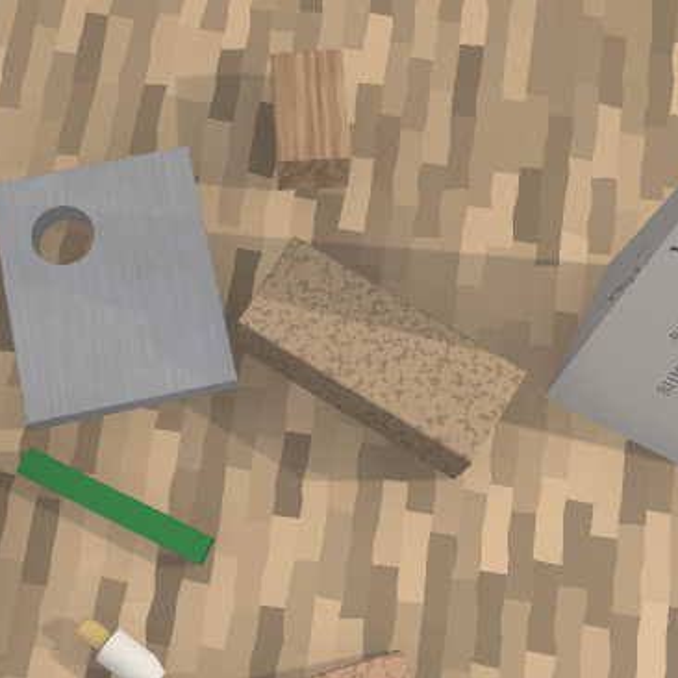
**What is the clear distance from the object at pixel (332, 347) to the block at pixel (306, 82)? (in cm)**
4 cm

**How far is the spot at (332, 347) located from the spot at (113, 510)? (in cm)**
11 cm

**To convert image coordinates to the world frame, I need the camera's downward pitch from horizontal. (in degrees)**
73 degrees

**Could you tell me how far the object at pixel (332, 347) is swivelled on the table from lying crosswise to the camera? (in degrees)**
31 degrees

